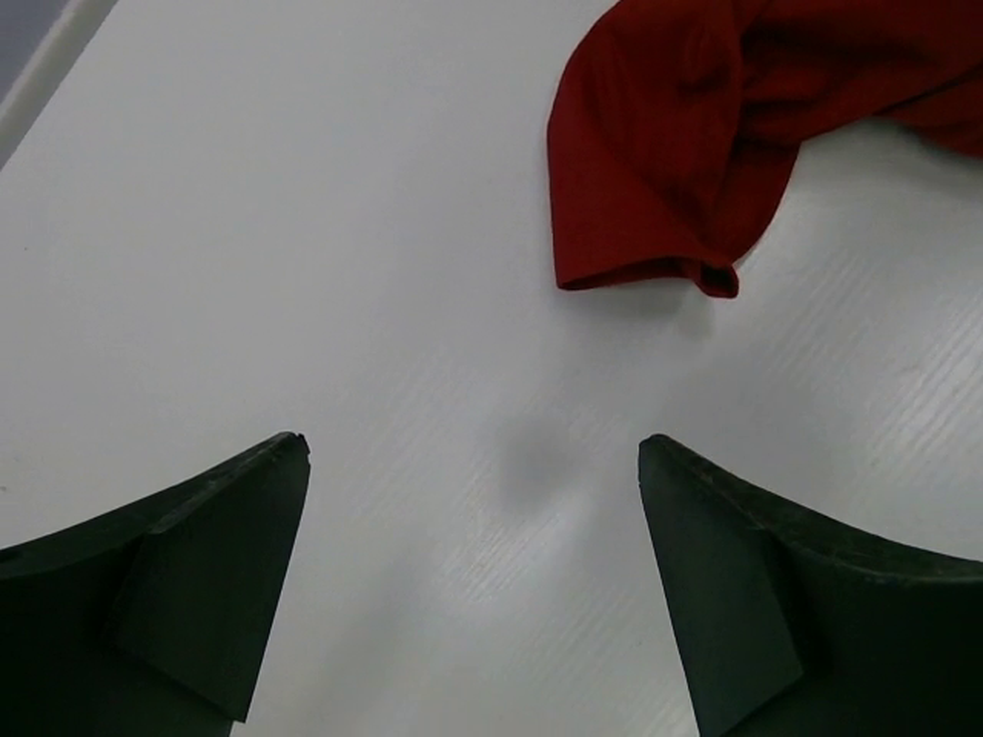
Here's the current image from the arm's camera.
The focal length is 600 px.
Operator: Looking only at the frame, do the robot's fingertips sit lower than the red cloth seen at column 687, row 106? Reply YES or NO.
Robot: YES.
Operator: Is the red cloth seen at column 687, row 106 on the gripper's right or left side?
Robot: right
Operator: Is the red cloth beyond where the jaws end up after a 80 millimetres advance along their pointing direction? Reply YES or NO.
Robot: YES.
